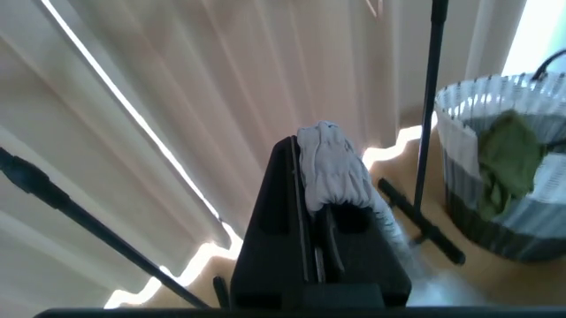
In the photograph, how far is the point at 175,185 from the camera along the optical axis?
847 mm

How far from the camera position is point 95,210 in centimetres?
77.2

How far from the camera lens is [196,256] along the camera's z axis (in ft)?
3.66

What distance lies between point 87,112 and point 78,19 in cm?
20.1

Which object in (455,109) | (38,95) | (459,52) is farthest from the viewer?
(459,52)

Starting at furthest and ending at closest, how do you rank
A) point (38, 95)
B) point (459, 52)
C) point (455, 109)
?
1. point (459, 52)
2. point (455, 109)
3. point (38, 95)

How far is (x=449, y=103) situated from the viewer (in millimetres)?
768

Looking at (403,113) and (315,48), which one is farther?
(403,113)

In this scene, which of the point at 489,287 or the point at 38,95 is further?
the point at 489,287

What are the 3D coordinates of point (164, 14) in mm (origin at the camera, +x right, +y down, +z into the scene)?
(-242, -306, 599)

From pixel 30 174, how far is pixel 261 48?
53.8 cm

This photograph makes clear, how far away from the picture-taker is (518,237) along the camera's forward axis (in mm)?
761

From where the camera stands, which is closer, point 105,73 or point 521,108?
point 105,73

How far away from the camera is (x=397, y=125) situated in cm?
112.7

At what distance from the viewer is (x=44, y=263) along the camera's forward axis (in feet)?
2.75

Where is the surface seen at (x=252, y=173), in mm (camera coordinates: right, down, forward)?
(-91, 49, 958)

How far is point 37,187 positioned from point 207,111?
453 mm

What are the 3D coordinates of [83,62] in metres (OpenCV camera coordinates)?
(-0.397, -0.196, 0.572)

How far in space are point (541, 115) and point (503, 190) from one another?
0.35 meters

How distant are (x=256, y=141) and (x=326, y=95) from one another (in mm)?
267

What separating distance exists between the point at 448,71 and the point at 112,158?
3.959ft

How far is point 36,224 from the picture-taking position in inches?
28.97

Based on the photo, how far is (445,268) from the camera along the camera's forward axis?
0.89 m
